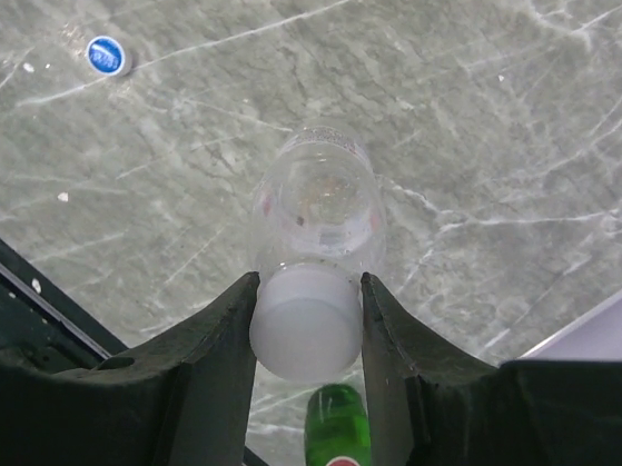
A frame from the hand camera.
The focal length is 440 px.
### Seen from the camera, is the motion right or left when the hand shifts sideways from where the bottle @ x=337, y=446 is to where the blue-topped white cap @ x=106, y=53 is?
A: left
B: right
A

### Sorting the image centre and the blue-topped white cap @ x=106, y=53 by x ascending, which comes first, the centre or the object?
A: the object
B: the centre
A

